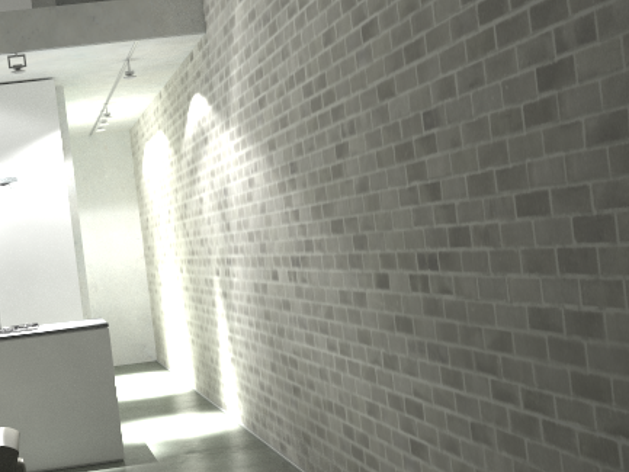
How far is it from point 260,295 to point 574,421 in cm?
488

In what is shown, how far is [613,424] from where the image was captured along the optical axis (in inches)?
142

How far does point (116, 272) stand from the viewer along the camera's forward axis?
16454 mm

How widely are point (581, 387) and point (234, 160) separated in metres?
5.45

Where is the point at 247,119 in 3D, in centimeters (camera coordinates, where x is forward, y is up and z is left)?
(831, 75, 43)

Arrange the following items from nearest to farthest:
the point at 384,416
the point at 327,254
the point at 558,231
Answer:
the point at 558,231, the point at 384,416, the point at 327,254

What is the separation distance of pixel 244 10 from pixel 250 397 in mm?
3003

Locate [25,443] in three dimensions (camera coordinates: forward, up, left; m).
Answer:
(8.77, -1.45, 2.00)

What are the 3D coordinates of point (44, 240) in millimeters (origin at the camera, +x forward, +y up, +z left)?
(10683, -35, 2271)

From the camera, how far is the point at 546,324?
3.96 meters

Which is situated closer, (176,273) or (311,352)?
(311,352)

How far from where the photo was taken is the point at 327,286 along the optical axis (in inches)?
263

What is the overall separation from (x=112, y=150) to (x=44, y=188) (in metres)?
5.83

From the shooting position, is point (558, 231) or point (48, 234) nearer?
point (558, 231)

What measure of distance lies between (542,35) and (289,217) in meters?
3.75

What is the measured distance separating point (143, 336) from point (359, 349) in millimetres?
10636

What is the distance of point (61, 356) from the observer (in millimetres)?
8835

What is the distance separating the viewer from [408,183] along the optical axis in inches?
202

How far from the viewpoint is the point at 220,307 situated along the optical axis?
10487mm

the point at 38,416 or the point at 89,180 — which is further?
the point at 89,180

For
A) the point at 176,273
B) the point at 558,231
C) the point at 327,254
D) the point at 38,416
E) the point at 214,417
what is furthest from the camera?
the point at 176,273

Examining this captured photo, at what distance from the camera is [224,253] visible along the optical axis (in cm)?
993

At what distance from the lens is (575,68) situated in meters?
3.57
